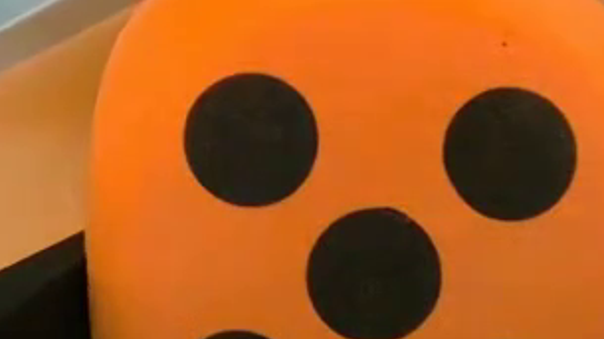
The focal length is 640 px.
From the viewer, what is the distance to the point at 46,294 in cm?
7.9

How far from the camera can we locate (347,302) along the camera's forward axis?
0.080 meters

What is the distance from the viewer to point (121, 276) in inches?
3.20

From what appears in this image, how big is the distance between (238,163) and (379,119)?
1.8 cm

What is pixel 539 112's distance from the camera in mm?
78

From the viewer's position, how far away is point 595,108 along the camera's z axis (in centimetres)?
7.8

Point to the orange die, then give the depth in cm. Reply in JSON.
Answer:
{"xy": [387, 268], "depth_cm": 8.0}

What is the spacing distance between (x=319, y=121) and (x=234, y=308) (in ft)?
0.083

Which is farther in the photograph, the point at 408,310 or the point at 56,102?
the point at 56,102

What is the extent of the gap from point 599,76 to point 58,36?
15.6 centimetres

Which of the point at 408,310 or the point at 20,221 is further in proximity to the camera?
the point at 20,221

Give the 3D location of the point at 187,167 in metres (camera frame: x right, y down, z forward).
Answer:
(-0.014, 0.000, 0.079)

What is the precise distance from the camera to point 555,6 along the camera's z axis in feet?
0.256

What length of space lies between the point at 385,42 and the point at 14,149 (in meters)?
0.163

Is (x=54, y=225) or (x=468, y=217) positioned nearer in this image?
(x=468, y=217)

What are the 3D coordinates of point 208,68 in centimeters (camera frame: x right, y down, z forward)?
(-1.1, -1.3, 7.8)

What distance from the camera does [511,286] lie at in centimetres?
7.9

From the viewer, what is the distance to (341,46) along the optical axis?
0.078 meters
